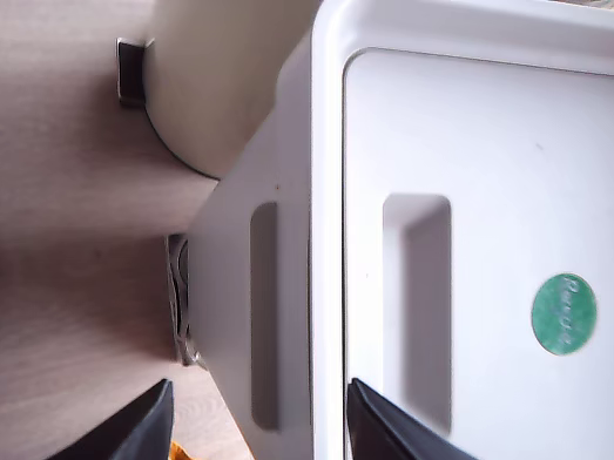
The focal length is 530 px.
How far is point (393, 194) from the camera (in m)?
0.212
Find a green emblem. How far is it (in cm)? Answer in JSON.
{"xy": [564, 312], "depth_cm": 23.8}
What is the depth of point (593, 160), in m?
0.243
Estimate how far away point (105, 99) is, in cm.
79.9
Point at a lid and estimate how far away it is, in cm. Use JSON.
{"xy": [479, 211], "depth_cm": 22.5}
